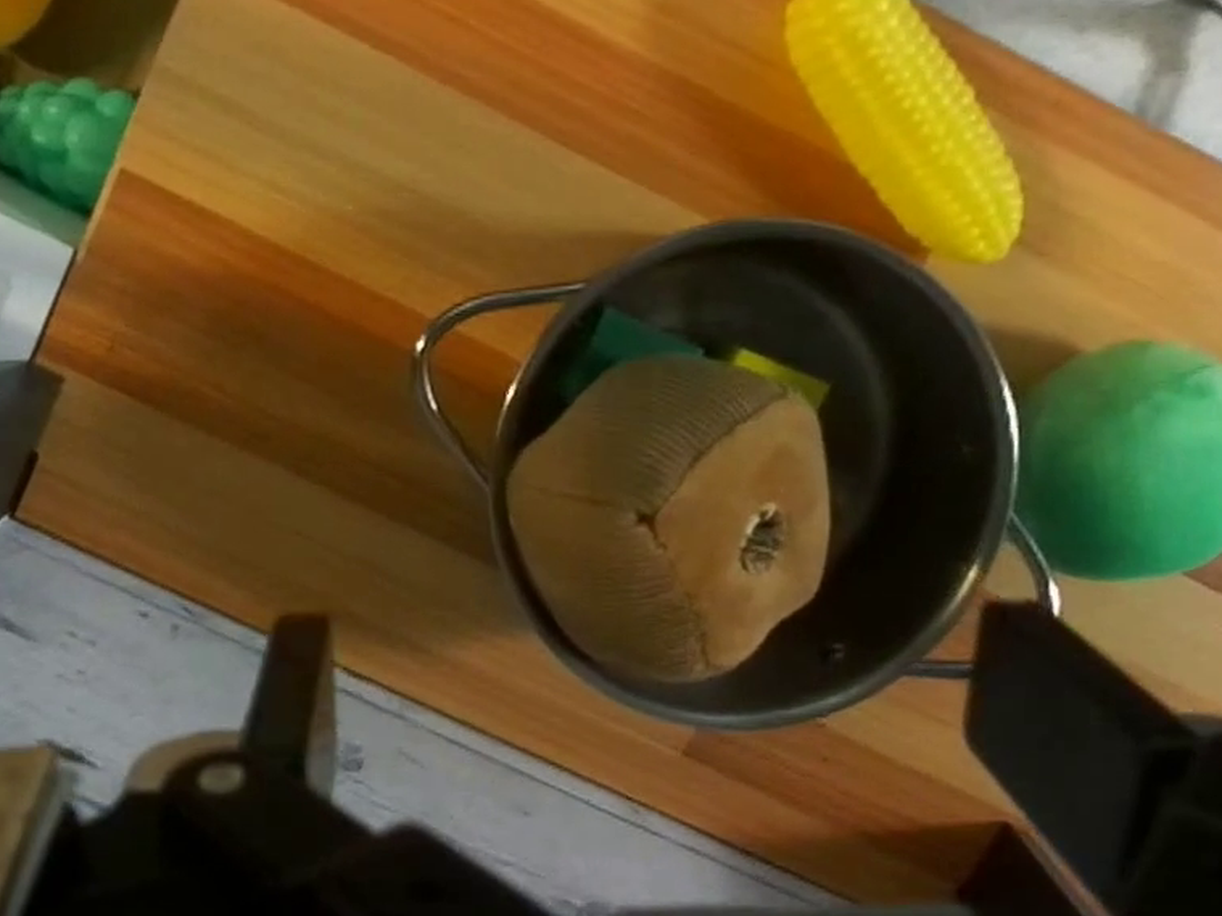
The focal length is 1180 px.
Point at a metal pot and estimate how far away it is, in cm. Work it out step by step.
Location: (797, 292)
Edges: (498, 557), (1009, 396)
Size in the image = sqrt((1009 - 498)^2 + (557 - 396)^2) = 536 px
Actual size: about 13.3 cm
Distance = focal length * actual size / size in the image = 1180 * 13.3 / 536 = 29.3 cm
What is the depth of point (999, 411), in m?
0.292
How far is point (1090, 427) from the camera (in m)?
0.313
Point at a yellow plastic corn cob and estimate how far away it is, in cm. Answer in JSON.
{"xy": [897, 102], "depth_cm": 30.8}
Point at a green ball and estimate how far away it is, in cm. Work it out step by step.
Location: (1148, 437)
Edges: (1143, 342), (1143, 577)
Size in the image = 577 - 342 = 235 px
Actual size: about 6.4 cm
Distance = focal length * actual size / size in the image = 1180 * 6.4 / 235 = 32.1 cm
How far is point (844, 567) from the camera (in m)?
0.341
